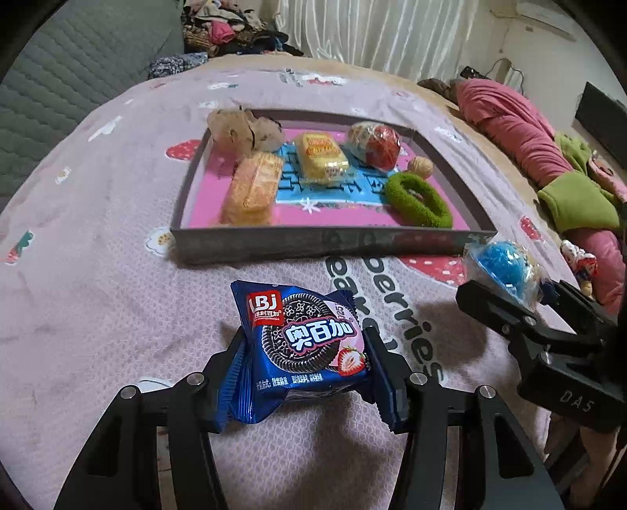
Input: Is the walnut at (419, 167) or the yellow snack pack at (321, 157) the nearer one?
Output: The yellow snack pack is closer.
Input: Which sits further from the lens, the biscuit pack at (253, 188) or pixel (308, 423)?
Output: That's the biscuit pack at (253, 188).
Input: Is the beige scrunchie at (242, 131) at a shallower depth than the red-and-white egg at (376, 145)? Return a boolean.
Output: true
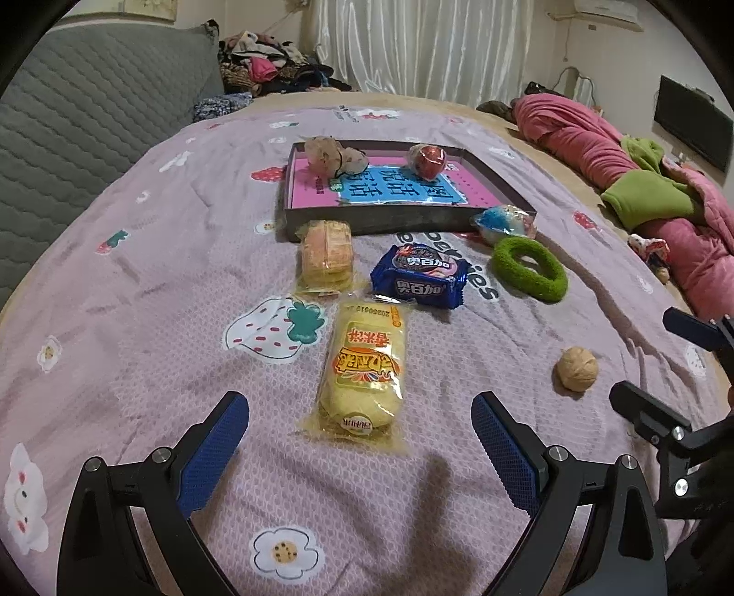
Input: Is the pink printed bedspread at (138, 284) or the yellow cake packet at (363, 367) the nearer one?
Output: The yellow cake packet is closer.
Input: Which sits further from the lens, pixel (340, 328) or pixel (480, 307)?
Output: That's pixel (480, 307).
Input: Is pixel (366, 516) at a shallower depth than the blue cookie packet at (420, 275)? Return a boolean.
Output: true
